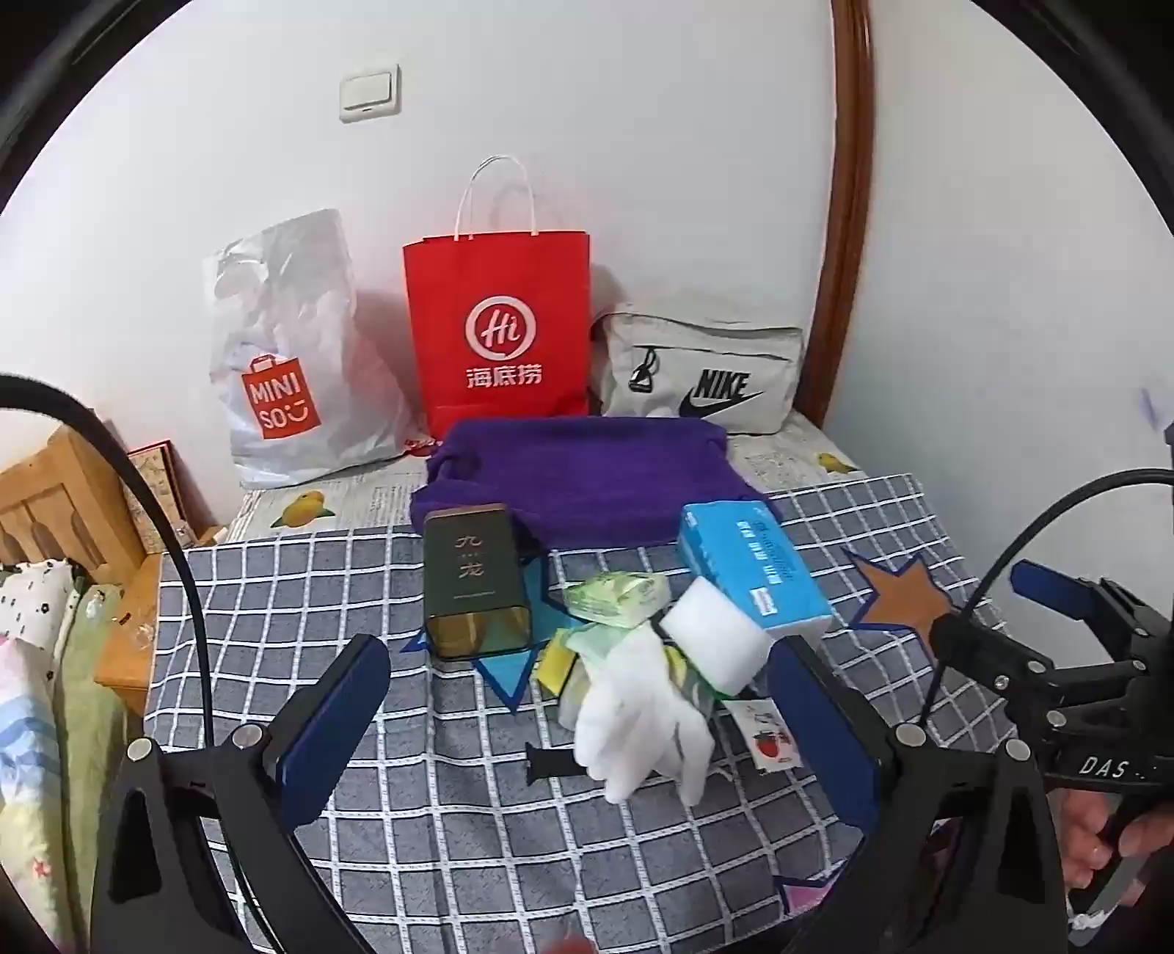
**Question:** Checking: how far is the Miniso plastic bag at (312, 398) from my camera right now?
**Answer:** From where the picture was taken, the Miniso plastic bag at (312, 398) is about 43.1 centimetres away.

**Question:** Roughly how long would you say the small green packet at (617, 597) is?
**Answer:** At its longest, the small green packet at (617, 597) measures roughly 8.8 centimetres.

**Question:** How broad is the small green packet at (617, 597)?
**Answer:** The small green packet at (617, 597) is approximately 4.4 centimetres in width.

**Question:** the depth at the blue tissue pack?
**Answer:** From the lens, the blue tissue pack is about 37.7 centimetres away.

